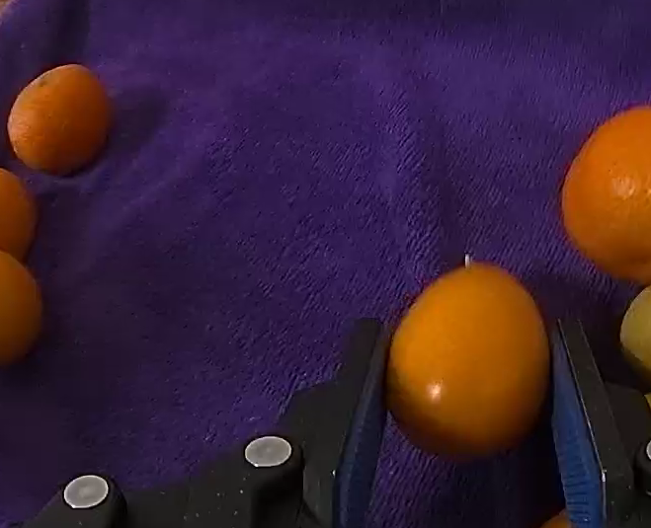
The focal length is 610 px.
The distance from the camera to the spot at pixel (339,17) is 20.3 cm.
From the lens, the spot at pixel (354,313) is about 15.0 cm away.
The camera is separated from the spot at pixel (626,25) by 15.2 cm.
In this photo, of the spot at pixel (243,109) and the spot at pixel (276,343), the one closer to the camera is the spot at pixel (276,343).
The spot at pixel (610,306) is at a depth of 12.8 cm.
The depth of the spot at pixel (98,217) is 19.1 cm.
